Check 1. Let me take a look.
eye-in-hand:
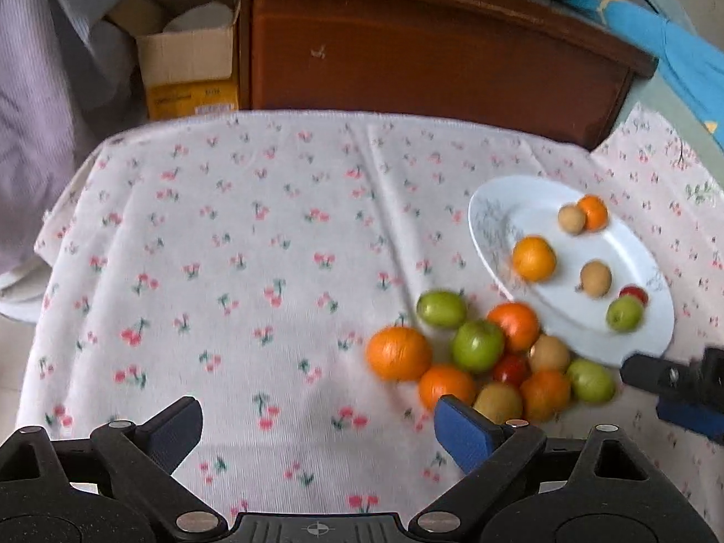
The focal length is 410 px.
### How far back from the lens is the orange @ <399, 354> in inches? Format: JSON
{"result_in": 8.0}

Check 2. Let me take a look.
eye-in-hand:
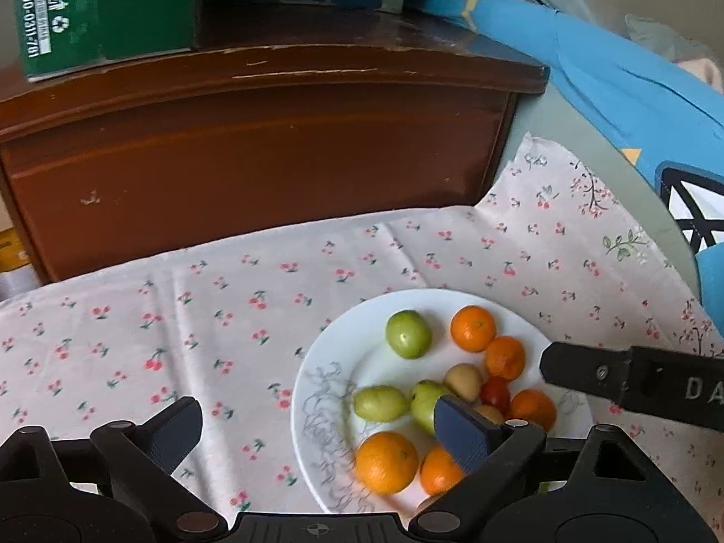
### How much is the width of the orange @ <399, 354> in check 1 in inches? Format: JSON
{"result_in": 1.4}

